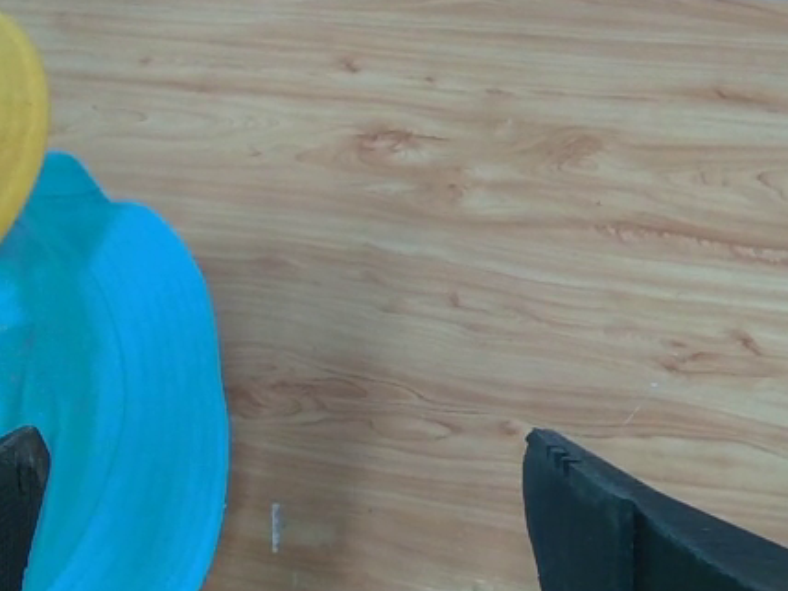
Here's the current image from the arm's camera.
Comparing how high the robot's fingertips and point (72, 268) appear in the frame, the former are lower.
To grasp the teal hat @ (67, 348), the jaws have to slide left.
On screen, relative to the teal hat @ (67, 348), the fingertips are lower.
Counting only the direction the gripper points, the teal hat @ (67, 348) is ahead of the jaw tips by 9.2 cm.
